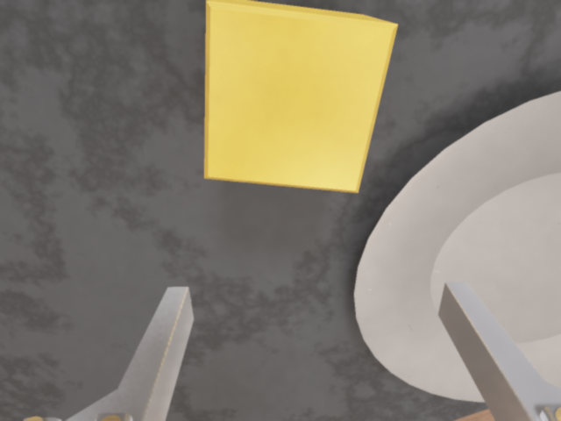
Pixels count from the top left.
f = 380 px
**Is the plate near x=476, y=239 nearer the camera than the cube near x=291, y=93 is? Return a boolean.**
False

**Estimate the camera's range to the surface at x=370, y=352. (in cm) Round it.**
25 centimeters.

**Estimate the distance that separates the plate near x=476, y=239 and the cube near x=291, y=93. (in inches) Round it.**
6 inches.

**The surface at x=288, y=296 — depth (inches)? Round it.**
9 inches.

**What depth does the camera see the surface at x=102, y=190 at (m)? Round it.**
0.19 meters.

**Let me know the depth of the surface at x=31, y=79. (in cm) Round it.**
16 centimeters.

